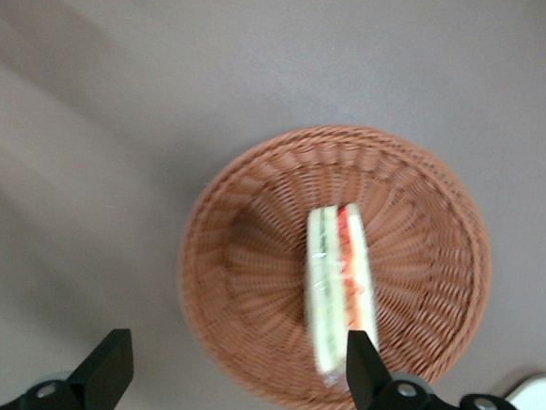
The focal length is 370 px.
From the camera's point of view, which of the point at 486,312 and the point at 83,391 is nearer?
the point at 83,391

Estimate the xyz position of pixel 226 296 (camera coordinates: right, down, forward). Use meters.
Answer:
(-0.050, 0.099, 0.391)

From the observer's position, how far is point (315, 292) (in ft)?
1.00

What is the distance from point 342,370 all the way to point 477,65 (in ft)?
1.01

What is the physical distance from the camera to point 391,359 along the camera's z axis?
1.263ft

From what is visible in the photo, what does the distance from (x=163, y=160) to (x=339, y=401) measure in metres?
0.32

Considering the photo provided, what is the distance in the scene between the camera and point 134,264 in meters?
0.41

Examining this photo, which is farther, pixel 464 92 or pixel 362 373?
pixel 464 92

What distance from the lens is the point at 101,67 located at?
372 millimetres

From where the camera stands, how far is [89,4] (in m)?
0.36

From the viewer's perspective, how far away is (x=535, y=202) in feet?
1.23

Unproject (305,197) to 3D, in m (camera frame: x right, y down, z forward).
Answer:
(0.033, -0.007, 0.373)

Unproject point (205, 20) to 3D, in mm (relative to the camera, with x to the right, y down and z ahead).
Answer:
(-66, -179, 359)

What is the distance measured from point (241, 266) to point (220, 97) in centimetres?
17.7

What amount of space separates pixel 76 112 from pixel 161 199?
12.5cm

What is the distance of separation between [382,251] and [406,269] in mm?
32

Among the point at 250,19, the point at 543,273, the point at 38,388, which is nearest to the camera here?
the point at 38,388

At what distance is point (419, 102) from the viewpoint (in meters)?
0.36

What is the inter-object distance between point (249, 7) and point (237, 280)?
27.5 cm

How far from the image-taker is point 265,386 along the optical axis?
37.9 centimetres

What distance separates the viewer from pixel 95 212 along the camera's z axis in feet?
1.31

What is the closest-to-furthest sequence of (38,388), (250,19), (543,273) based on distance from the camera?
(38,388) → (250,19) → (543,273)
